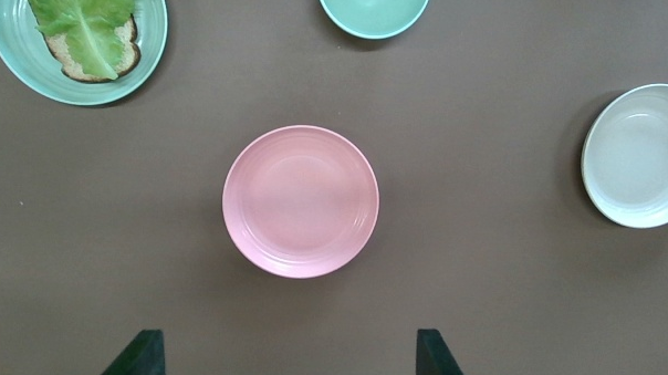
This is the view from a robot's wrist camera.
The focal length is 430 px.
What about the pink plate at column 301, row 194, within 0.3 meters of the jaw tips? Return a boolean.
false
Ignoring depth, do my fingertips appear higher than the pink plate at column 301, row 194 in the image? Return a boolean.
false
